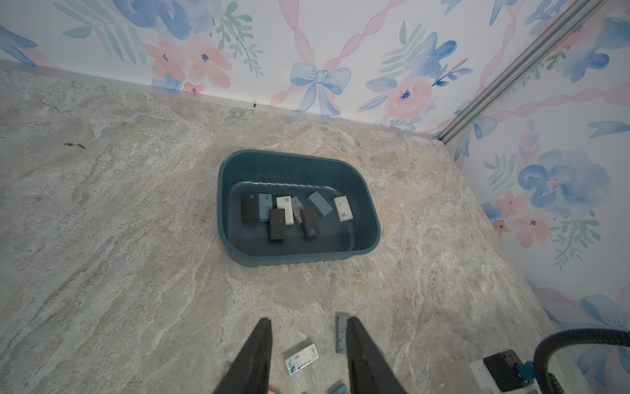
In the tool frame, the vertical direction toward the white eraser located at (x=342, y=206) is down.
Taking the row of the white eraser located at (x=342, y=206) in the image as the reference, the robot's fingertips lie below it.
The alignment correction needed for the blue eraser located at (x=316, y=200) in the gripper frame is 0.4in right and 3.7in down.
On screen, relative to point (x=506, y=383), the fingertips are higher.
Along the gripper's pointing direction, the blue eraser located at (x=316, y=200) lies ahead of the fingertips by 11.7in.
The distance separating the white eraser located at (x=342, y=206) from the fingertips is 13.0in.
